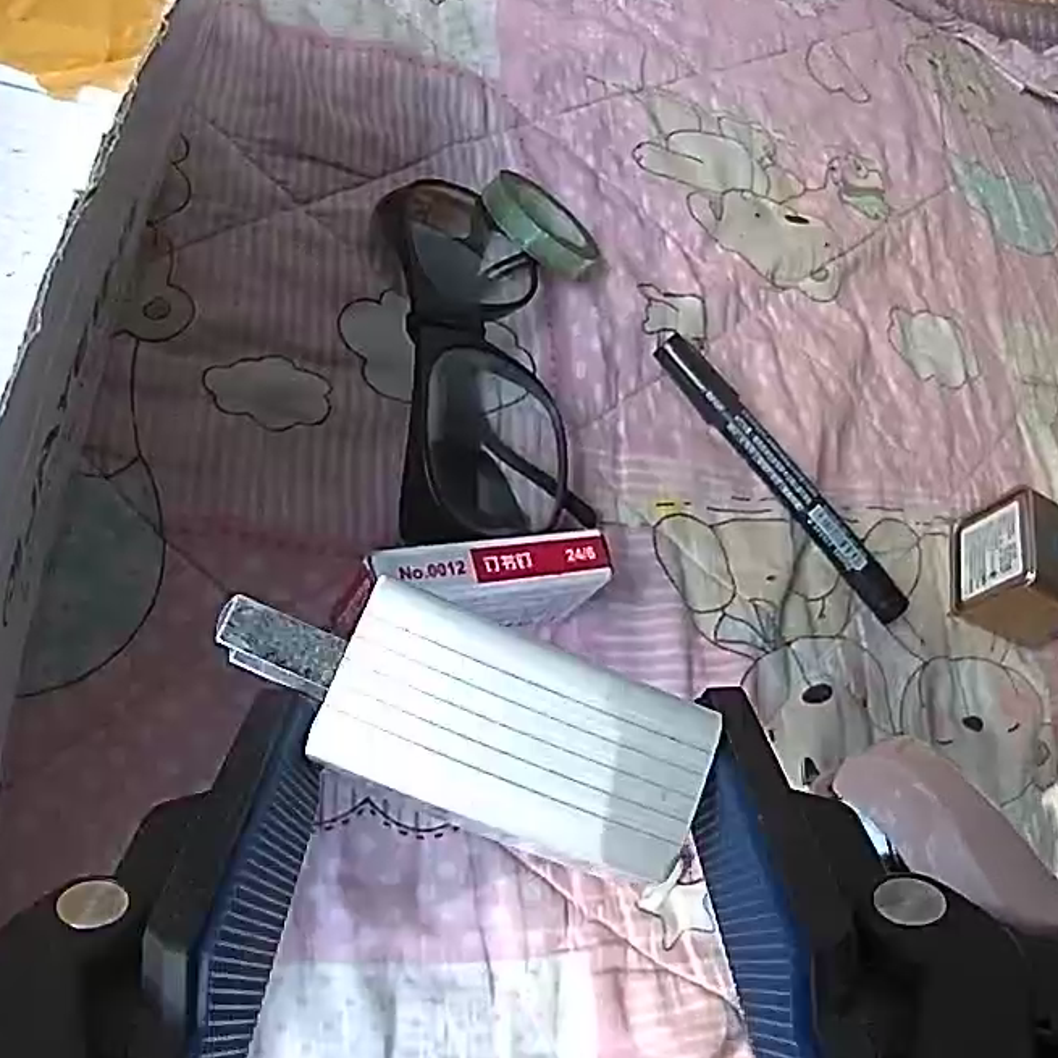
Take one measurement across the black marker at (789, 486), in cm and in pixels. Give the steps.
Actual size ≈ 13.8 cm
Opposite edges: (662, 337), (901, 617)
Size in pixels = √((901 − 662)² + (617 − 337)²) = 368 px
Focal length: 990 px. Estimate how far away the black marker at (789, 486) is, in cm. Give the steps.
Distance from the camera = focal length × actual size / size in pixels = 990 × 13.8 / 368 = 37.1 cm
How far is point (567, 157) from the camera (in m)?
0.395
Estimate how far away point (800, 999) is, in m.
0.071
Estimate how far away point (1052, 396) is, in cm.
48.2
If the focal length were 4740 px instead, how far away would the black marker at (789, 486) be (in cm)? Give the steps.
Distance from the camera = focal length × actual size / size in pixels = 4740 × 13.8 / 368 = 177.8 cm
